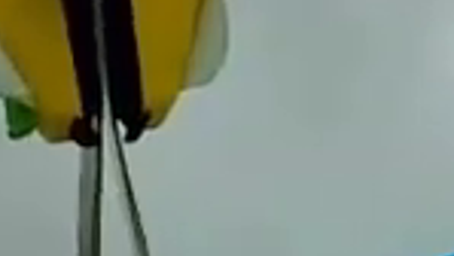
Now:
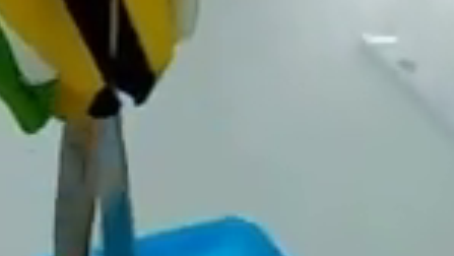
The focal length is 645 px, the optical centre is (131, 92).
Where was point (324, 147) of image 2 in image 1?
out of view
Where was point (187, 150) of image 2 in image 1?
out of view
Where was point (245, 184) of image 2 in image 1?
out of view
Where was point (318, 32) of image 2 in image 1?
out of view
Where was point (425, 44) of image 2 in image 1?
out of view
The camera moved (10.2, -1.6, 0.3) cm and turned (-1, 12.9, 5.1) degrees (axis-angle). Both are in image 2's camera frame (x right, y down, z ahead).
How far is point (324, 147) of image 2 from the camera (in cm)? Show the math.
Same point in image 1: out of view, so can't triangulate
Depth by eye ≈ 36.9 cm
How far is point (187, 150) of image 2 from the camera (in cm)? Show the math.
Same point in image 1: out of view, so can't triangulate
Depth by eye ≈ 34.1 cm
